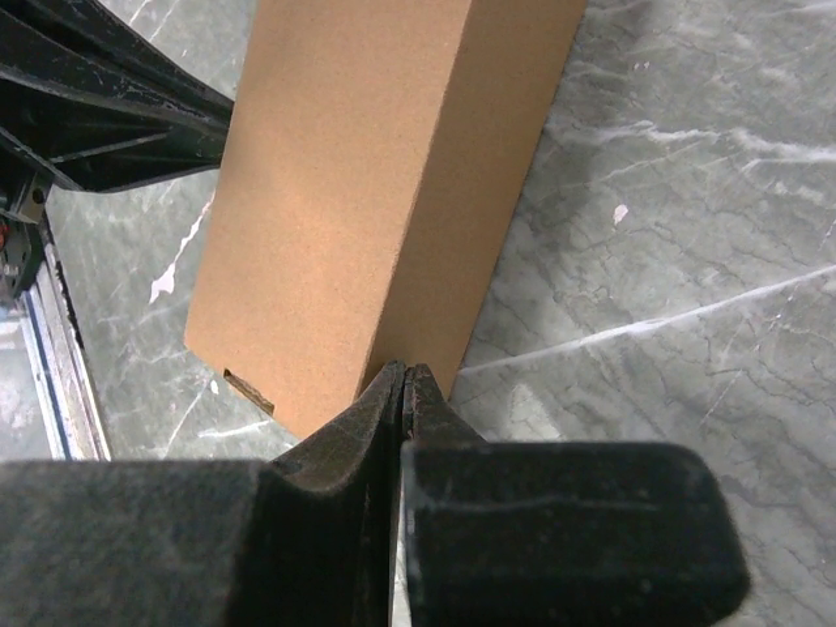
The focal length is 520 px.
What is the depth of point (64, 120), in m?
0.182
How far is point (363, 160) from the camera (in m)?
0.142
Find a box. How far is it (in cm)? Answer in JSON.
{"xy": [387, 120], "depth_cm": 13.7}
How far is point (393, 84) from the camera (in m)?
0.136
